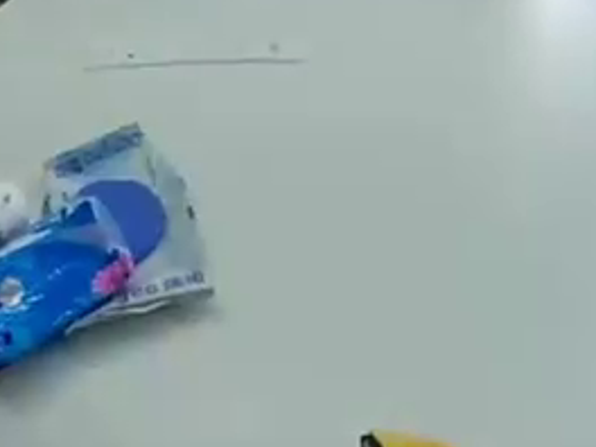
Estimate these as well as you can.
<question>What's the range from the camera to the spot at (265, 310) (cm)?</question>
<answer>31.7 centimeters.</answer>
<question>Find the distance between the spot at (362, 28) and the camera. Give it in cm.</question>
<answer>63.6 centimeters.</answer>
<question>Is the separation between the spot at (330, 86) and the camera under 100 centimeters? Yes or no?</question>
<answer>Yes.</answer>
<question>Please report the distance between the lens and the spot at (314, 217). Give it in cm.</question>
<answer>37.8 centimeters.</answer>
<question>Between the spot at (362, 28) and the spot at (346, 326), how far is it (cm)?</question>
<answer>47.3 centimeters.</answer>
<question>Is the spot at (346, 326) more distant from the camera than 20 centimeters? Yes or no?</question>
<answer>Yes.</answer>
